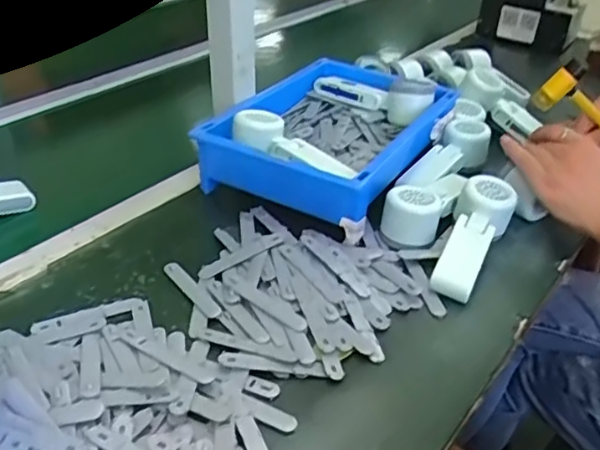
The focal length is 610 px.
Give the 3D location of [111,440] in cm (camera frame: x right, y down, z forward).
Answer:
(-13.1, 15.0, 42.0)

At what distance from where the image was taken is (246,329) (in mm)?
533

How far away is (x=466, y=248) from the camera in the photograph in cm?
60.9

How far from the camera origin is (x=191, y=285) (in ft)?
1.905

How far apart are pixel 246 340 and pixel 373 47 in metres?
2.459

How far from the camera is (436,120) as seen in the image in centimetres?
78.2

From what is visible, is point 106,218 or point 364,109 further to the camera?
point 364,109

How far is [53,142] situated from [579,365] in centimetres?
120.1

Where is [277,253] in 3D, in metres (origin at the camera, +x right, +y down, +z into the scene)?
(-0.022, 0.029, 0.601)

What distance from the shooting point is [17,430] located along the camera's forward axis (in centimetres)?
41.4

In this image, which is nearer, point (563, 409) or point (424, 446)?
point (424, 446)

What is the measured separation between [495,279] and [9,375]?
445 millimetres

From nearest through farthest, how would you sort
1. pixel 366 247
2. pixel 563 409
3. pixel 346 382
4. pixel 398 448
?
pixel 398 448, pixel 346 382, pixel 366 247, pixel 563 409

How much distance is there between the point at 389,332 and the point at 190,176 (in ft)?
1.082

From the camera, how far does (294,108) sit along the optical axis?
81.2 centimetres

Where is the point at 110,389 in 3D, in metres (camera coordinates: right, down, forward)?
(-0.144, 0.125, 0.458)

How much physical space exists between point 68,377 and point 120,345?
0.166 ft

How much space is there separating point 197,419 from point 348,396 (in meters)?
0.121

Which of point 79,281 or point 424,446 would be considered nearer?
point 424,446

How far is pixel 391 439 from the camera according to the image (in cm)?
45.3

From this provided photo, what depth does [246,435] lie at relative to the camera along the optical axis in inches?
17.54

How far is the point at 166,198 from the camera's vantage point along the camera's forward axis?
0.714 metres

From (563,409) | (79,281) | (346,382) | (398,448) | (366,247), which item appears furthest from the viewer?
(563,409)
